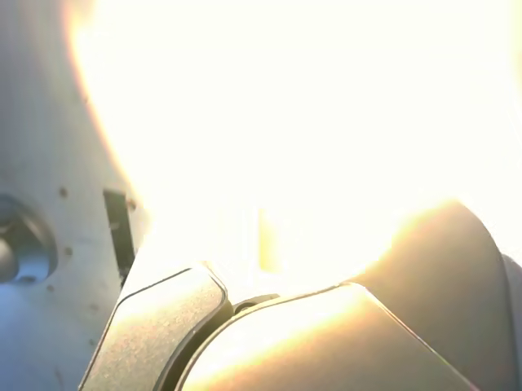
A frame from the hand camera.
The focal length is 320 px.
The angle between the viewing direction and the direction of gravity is 30°.
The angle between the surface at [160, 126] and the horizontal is 0°.
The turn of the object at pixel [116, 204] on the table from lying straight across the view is 87°.
